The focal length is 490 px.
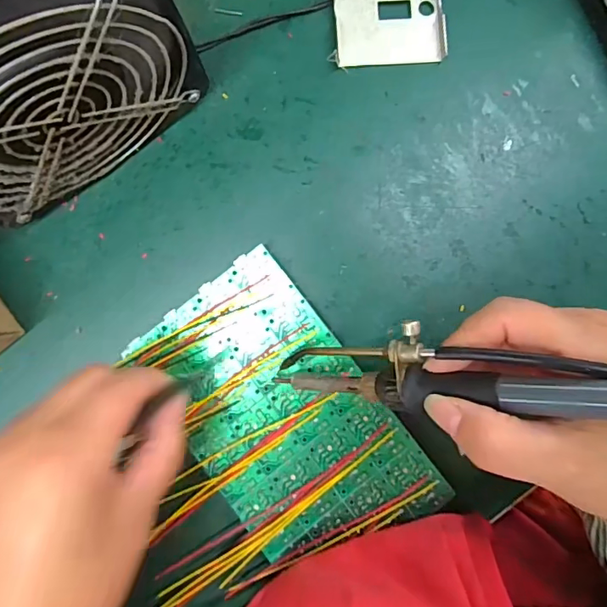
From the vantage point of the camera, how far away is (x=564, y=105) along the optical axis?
0.302 meters

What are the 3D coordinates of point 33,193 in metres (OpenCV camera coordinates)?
(-0.148, -0.061, 0.263)

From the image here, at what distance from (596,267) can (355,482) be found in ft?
0.630

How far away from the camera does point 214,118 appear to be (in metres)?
0.300

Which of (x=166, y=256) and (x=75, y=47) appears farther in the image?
(x=166, y=256)

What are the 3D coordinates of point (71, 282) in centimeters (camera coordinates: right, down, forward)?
(-14.2, -1.4, 30.1)

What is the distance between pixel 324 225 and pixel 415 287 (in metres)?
0.067

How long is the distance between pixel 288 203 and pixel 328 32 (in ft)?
0.374

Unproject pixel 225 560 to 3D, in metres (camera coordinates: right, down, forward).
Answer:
(-0.043, 0.139, 0.292)

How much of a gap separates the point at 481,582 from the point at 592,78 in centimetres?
29.2

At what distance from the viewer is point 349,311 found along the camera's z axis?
304 mm

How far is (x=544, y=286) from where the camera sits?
301mm

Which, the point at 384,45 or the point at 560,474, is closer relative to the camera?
the point at 560,474

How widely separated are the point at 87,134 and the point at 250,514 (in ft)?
0.737

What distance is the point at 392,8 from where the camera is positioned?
296mm

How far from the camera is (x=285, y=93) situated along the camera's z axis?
30.0 cm

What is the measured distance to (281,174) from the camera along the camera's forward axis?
300 mm

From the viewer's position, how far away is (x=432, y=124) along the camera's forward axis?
30.1cm

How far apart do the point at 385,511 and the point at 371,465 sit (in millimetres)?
25

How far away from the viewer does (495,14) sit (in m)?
0.296

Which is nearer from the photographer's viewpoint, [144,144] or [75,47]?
[75,47]
